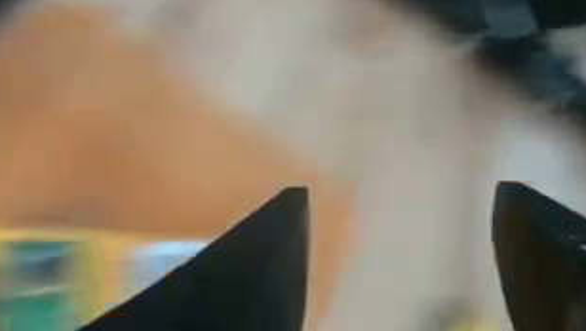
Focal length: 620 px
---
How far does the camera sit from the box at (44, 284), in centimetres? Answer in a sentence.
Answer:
Seen from the camera, the box at (44, 284) lies at a depth of 28.0 cm.
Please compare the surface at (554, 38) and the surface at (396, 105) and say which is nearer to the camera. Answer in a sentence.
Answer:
In the comparison between the surface at (554, 38) and the surface at (396, 105), the closer to the camera is the surface at (396, 105).
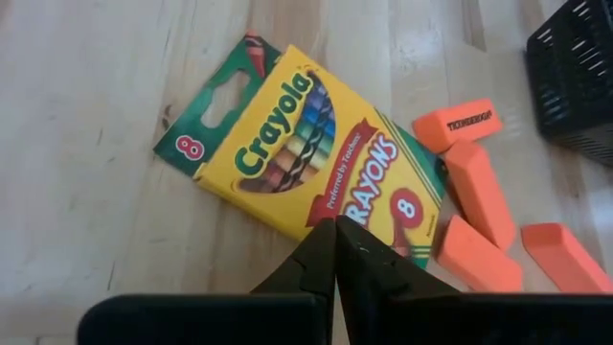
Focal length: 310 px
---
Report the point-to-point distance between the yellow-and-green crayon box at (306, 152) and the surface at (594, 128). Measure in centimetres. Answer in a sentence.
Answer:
Measured in 3D, the distance from the yellow-and-green crayon box at (306, 152) to the surface at (594, 128) is 19.3 cm.
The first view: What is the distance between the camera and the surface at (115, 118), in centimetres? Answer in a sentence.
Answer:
The surface at (115, 118) sits 35.5 cm from the camera.
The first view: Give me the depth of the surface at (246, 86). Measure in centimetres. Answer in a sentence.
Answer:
In camera coordinates, the surface at (246, 86) has a depth of 41.4 cm.
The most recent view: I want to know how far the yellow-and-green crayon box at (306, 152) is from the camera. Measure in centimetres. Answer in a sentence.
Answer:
The z-distance from the camera to the yellow-and-green crayon box at (306, 152) is 11.8 cm.
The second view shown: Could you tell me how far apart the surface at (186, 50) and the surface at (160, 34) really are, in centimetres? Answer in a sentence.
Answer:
The direct distance between the surface at (186, 50) and the surface at (160, 34) works out to 1.1 cm.
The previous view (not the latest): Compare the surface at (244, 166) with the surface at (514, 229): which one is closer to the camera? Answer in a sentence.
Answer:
Measured from the camera, the closer of the surface at (244, 166) and the surface at (514, 229) is the surface at (514, 229).
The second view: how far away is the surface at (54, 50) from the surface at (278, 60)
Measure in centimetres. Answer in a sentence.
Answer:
The Euclidean distance from the surface at (278, 60) to the surface at (54, 50) measures 7.6 cm.
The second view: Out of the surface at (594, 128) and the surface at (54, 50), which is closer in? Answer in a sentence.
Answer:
Comparing how far the surface at (594, 128) and the surface at (54, 50) are from the camera, the nearer is the surface at (54, 50).
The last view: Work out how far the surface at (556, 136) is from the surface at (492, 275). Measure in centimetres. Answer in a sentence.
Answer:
From the surface at (556, 136) to the surface at (492, 275) it is 13.0 cm.
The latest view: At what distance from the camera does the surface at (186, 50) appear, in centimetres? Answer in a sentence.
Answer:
From where the picture was taken, the surface at (186, 50) is about 11.9 cm away.
